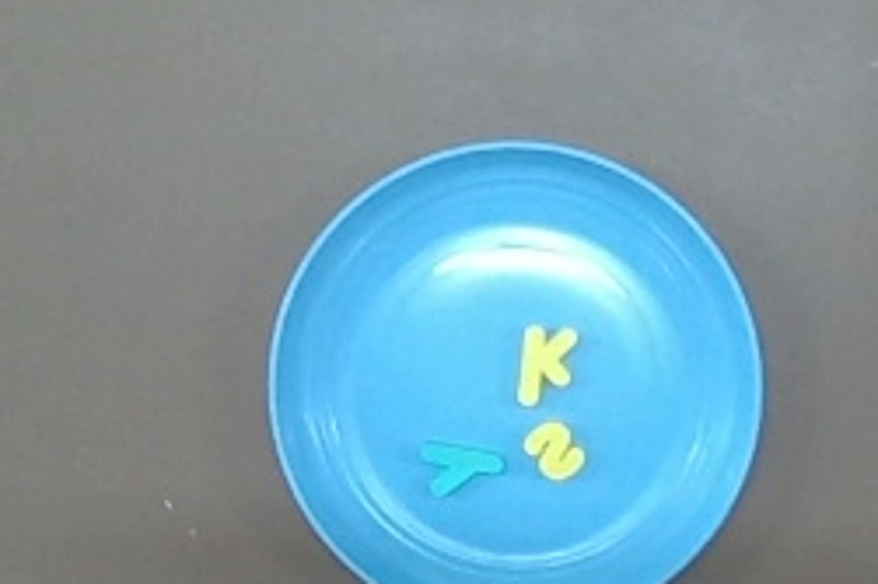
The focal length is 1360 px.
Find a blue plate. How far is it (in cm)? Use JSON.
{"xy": [512, 354], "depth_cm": 56.1}
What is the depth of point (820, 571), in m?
0.575
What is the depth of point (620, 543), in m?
0.564
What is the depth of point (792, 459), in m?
0.569
